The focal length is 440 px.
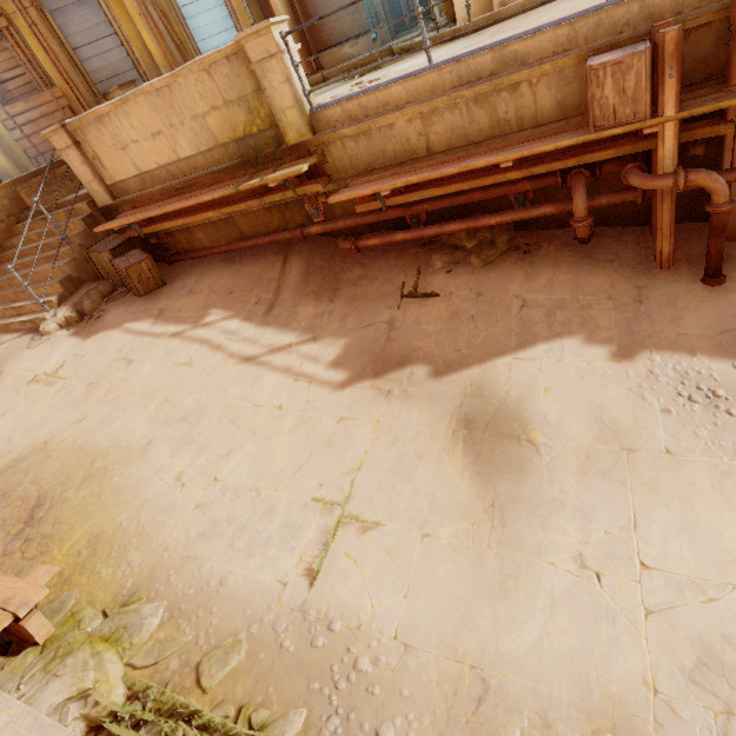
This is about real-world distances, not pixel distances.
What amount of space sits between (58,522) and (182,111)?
608 centimetres

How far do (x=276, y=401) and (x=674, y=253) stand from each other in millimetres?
5386

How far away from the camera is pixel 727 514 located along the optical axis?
11.8ft

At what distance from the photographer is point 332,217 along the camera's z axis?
23.6ft

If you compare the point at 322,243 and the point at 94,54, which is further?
the point at 94,54

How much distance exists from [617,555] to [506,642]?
3.76 feet

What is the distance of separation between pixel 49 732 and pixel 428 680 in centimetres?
237

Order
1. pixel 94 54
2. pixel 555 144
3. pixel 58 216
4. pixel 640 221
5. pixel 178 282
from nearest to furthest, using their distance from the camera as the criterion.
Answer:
1. pixel 555 144
2. pixel 640 221
3. pixel 178 282
4. pixel 58 216
5. pixel 94 54

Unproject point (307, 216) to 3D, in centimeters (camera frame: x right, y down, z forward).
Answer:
(-102, -259, 735)

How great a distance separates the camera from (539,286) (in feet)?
18.9

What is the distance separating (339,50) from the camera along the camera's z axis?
39.2 ft

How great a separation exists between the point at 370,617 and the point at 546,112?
576 cm

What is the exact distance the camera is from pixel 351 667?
342cm

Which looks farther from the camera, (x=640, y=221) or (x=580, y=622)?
(x=640, y=221)

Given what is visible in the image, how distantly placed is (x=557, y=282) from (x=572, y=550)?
341 cm

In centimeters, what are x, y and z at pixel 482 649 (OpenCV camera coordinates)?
(84, 203, 334)

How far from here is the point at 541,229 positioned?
6.19m

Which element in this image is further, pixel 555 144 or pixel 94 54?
pixel 94 54

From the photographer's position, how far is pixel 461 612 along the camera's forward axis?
356 cm

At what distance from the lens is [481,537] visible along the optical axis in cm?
395

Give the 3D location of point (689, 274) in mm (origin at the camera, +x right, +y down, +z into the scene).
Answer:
(3916, -1151, 5196)

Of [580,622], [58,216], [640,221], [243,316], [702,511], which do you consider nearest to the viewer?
[580,622]

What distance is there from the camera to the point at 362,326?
6332mm
